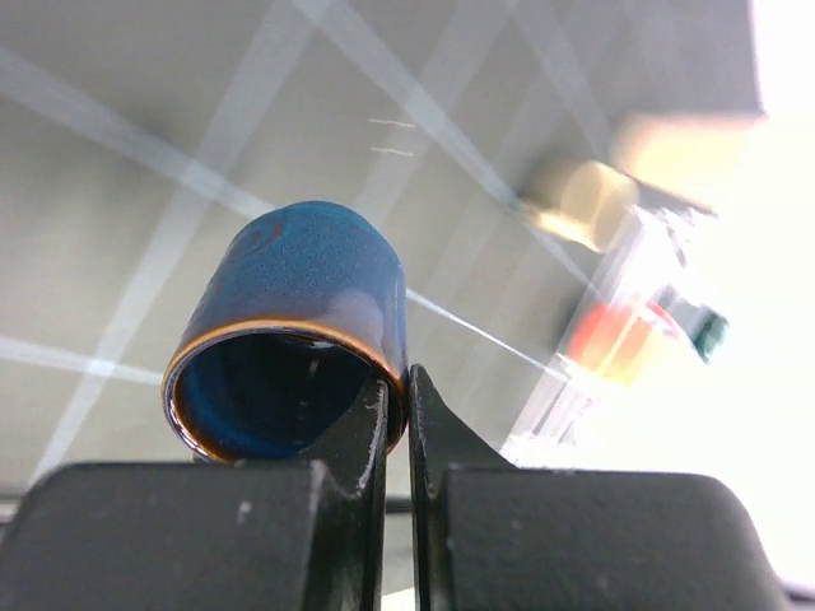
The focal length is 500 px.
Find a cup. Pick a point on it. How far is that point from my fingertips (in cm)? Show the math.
Where the fingertips would meet: pixel (397, 369), depth ≈ 14.9 cm
Cup: pixel (298, 317), depth ≈ 11.8 cm
Forward = object depth - fingertip depth = 11.8 - 14.9 = -3.1 cm
Right of the fingertips ≈ -2.3 cm
Down from the fingertips ≈ -1.6 cm
Total distance = sqrt(forward^2 + right^2 + down^2) = sqrt((-3.1)^2 + (-2.3)^2 + (-1.6)^2) = 4.2 cm
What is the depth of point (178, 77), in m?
0.230
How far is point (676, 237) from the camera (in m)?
0.710
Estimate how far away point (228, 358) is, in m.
0.161
